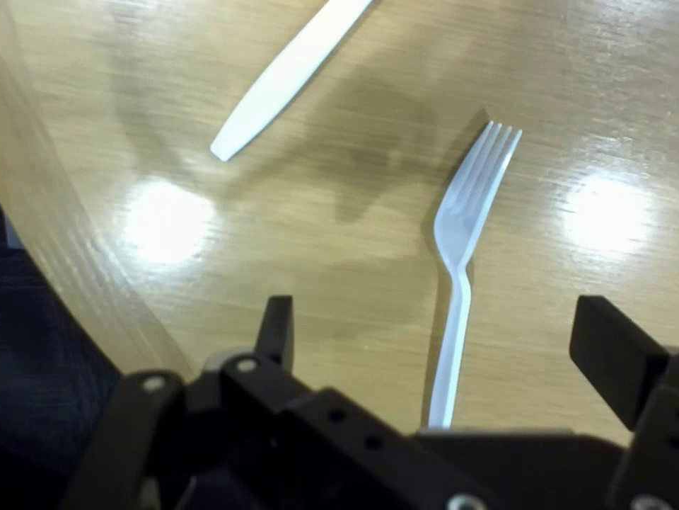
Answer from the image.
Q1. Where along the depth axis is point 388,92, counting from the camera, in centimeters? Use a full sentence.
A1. Relative to the camera, point 388,92 sits at a depth of 18.9 cm.

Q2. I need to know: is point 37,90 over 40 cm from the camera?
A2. No

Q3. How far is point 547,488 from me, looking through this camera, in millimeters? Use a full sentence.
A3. Looking through the camera, point 547,488 is about 83 mm away.

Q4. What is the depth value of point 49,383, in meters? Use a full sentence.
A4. The estimated depth of point 49,383 from the camera is 0.859 m.

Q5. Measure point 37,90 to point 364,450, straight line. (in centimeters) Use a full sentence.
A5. A string stretched from point 37,90 to point 364,450 would measure 17.5 cm.

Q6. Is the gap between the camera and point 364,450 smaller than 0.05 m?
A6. No

